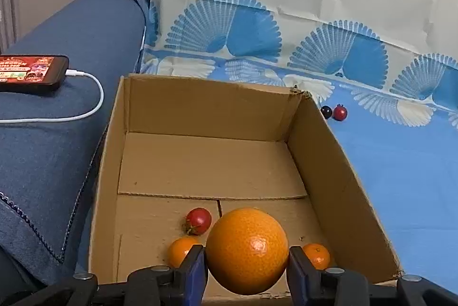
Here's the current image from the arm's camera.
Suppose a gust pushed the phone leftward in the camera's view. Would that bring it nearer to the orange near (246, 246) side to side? no
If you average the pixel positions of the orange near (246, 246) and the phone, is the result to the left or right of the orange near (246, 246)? left
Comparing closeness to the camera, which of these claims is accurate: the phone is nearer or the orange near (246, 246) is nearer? the orange is nearer
